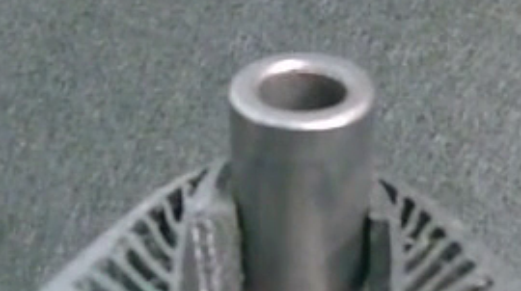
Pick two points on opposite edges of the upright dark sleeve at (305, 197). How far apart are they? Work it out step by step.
Actual size ≈ 1.9 cm
Opposite edges: (234, 197), (369, 197)
Size in pixels = 369 - 234 = 135 px
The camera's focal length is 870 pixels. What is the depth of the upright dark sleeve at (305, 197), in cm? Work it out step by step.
Depth = focal length * actual size / size in pixels = 870 * 1.9 / 135 = 12.2 cm
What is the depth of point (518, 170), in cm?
18.7
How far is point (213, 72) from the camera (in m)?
0.211
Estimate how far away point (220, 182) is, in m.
0.127
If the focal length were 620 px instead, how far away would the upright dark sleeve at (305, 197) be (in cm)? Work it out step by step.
Depth = focal length * actual size / size in pixels = 620 * 1.9 / 135 = 8.7 cm
